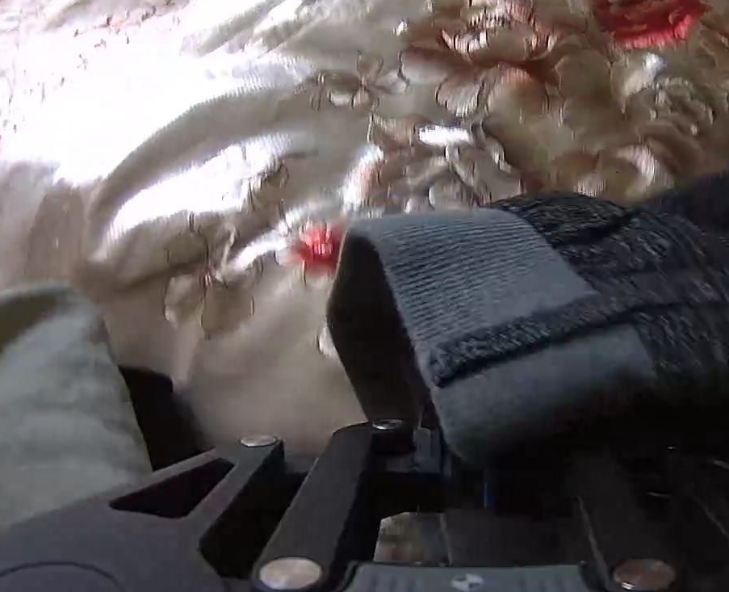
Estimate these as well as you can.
Find the distance between the spot at pixel (20, 45) and the camera.

The spot at pixel (20, 45) sits about 0.366 meters away.

Camera-to-spot at pixel (295, 27) range?

0.345 meters.

What is the depth value of the spot at pixel (462, 36)?

The camera is 0.328 meters from the spot at pixel (462, 36).

Depth of the spot at pixel (590, 48) from the viewer?

Its depth is about 0.315 meters.

Depth of the spot at pixel (223, 270) from the viewer?

Looks like 0.266 meters.

Compute the depth of the spot at pixel (350, 90) in camera coordinates.

0.318 meters or so.

Give me the range from the camera to the spot at pixel (245, 44).

About 0.341 meters from the camera.

